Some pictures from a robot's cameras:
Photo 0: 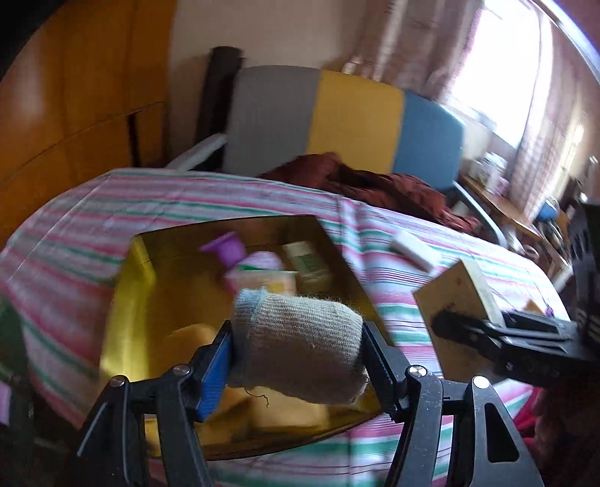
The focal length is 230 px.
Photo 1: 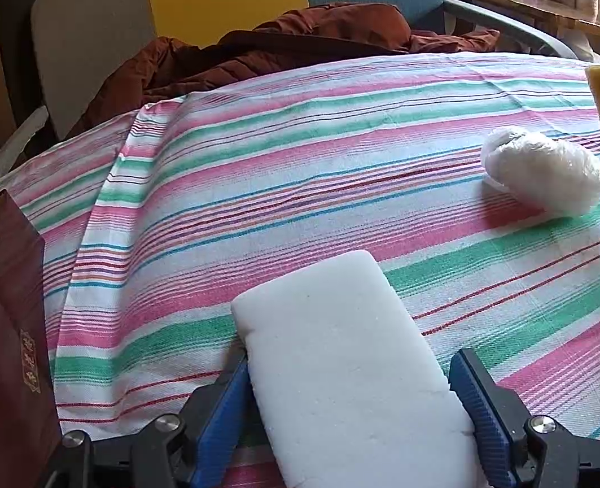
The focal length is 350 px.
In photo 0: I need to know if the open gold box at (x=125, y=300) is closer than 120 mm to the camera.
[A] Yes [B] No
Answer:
B
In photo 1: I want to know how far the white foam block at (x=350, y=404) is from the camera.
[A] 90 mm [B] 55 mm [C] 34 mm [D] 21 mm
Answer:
A
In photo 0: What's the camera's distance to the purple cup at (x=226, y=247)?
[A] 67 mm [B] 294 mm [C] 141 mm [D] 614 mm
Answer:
B
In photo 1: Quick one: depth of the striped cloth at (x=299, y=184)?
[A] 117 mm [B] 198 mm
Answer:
B
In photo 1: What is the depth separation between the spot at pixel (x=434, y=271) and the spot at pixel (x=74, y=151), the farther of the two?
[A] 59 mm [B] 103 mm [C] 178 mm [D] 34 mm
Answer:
C
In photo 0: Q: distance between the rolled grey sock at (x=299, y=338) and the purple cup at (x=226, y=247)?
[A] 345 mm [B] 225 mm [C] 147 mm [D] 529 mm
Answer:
B
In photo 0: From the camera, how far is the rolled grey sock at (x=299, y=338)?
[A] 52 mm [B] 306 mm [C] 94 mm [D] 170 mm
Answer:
C
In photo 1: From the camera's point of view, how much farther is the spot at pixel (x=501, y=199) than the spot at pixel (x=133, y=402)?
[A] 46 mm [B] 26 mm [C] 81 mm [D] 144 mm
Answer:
A
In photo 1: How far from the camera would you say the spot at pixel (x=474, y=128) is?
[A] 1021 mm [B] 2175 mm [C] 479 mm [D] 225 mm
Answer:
D
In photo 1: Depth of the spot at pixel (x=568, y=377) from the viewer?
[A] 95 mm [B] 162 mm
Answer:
A
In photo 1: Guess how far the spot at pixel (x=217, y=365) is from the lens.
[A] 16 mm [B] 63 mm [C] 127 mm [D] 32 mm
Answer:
C
